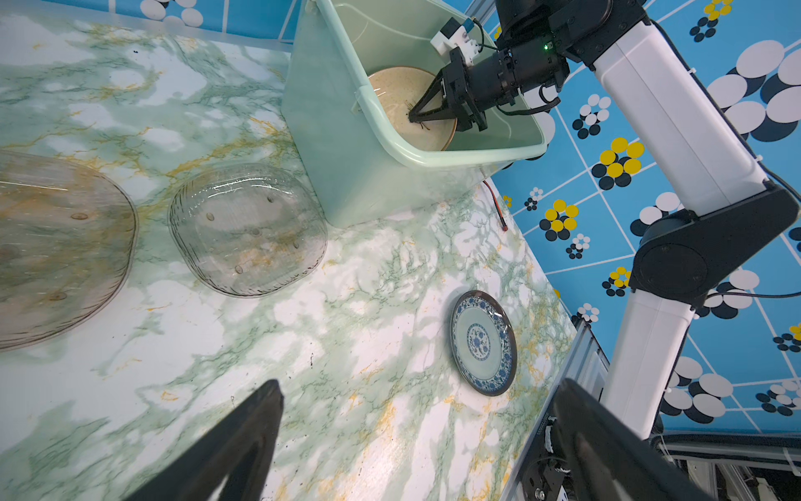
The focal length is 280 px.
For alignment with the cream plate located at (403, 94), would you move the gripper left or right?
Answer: Looks like left.
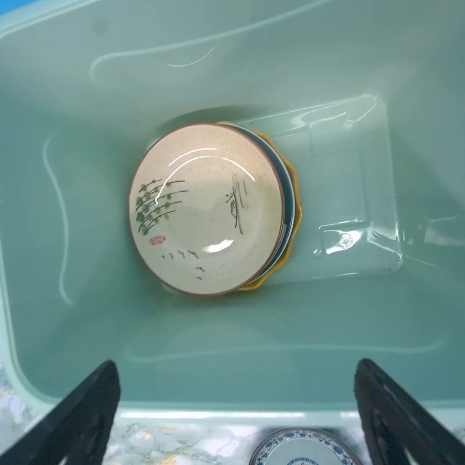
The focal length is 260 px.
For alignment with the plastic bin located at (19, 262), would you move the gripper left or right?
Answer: Looks like left.
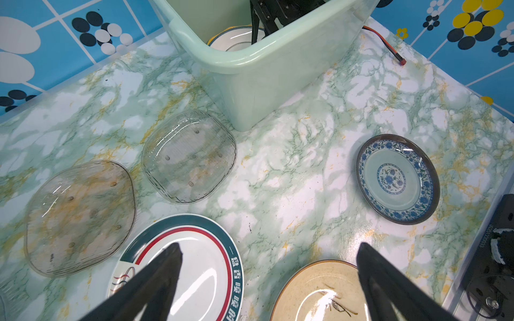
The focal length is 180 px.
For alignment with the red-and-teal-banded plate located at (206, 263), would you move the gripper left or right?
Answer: Looks like left.
